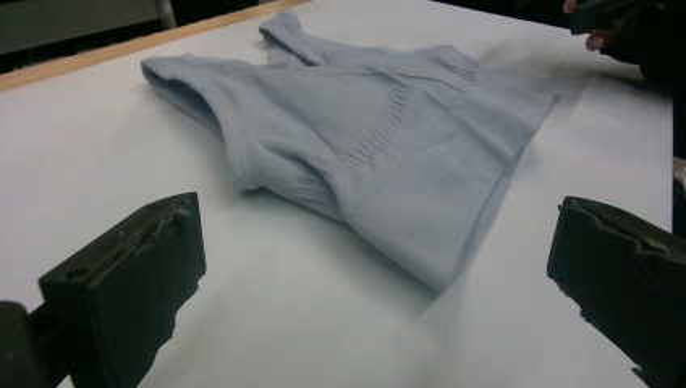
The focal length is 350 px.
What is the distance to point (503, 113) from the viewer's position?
256 mm

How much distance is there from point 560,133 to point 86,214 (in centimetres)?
35.8

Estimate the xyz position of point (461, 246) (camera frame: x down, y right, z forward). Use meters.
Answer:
(0.028, 0.063, 0.187)

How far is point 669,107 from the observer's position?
1.127 ft

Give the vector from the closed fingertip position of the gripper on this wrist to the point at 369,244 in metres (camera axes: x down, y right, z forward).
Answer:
(0.021, 0.006, 0.087)

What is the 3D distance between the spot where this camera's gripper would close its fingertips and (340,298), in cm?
7.7

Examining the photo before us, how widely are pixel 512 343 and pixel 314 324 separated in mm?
91

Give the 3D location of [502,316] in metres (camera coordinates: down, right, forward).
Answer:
(0.059, 0.078, 0.170)

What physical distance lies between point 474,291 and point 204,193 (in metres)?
0.172

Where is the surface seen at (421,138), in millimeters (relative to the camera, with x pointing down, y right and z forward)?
(-38, 52, 235)

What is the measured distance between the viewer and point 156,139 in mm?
269

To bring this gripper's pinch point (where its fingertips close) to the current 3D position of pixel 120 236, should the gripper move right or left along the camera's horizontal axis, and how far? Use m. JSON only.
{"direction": "left", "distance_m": 0.052}

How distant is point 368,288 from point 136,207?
15.0cm

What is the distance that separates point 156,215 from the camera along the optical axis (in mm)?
74

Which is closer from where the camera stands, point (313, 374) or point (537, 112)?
point (313, 374)

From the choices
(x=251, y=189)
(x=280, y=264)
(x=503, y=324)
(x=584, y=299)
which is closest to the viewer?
(x=584, y=299)

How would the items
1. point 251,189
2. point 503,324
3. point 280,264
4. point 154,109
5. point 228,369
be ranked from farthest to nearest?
point 154,109, point 251,189, point 280,264, point 503,324, point 228,369

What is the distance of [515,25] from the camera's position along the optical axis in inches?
20.87

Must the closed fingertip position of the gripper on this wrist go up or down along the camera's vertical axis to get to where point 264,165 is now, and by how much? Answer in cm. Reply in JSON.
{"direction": "up", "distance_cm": 2.4}

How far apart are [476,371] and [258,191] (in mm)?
159

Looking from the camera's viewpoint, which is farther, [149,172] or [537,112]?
[537,112]

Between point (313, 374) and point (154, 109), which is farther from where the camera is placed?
point (154, 109)

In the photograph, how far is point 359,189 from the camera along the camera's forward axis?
0.191m

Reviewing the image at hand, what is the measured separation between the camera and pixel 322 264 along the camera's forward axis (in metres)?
0.190

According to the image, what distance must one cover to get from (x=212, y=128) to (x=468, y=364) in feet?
0.781

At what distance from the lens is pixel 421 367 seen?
0.151 metres

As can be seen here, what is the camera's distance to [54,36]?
55.12 inches
